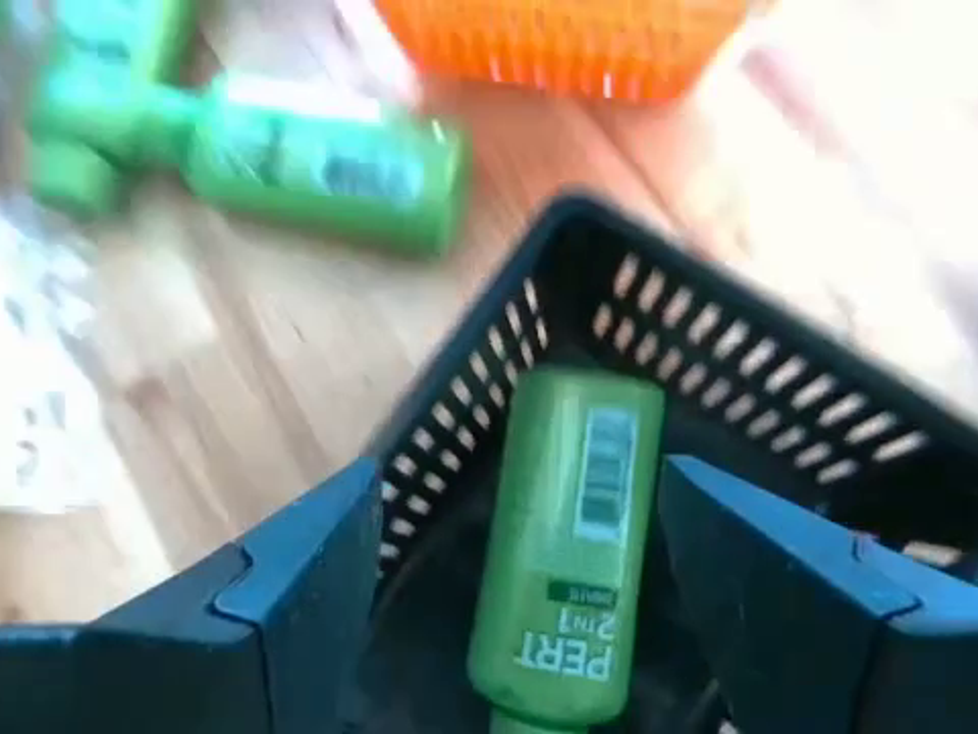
- What move in the gripper's own frame would carry the fingertips to the green bottle at [563, 551]?
[a] right: 1.0 centimeters, down: 3.5 centimeters, forward: 2.7 centimeters [b] right: 1.0 centimeters, up: 3.5 centimeters, forward: 2.7 centimeters
- a
